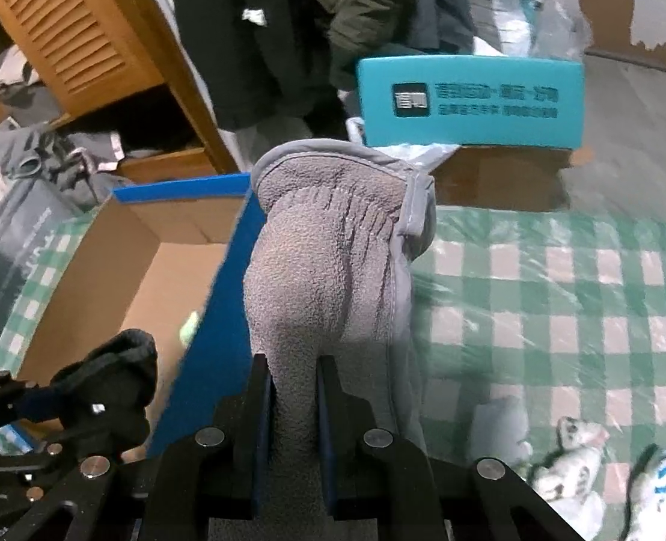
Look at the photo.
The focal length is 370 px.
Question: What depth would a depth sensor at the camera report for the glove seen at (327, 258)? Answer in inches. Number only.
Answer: 4.9

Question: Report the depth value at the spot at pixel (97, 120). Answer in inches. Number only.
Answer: 36.5

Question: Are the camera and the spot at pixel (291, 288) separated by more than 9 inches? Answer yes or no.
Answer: No

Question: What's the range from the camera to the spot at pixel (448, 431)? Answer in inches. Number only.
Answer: 10.9

